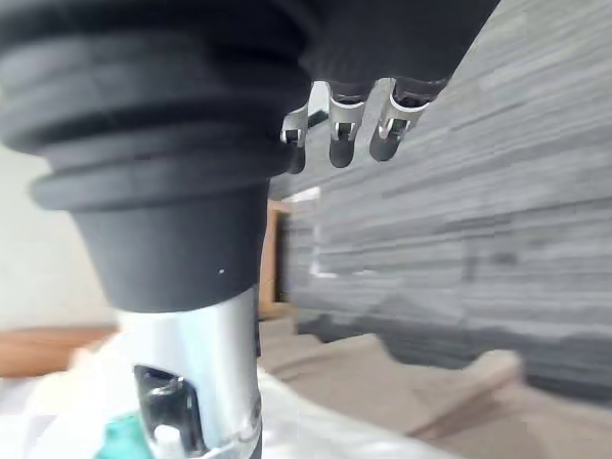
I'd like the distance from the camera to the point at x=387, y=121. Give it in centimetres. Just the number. 14.5
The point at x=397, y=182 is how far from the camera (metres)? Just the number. 0.866
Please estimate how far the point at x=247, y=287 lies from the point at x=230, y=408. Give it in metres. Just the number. 0.029
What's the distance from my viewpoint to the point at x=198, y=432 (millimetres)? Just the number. 67
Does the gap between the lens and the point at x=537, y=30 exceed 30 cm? Yes
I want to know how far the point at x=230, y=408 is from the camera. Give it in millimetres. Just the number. 70
